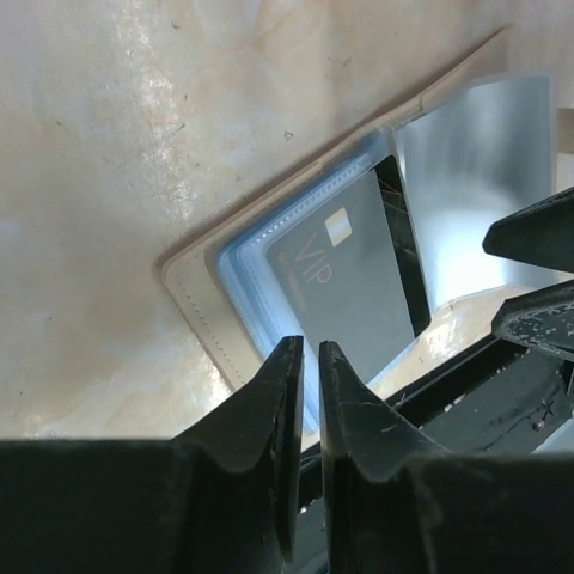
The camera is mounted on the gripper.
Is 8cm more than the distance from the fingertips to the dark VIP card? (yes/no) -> yes
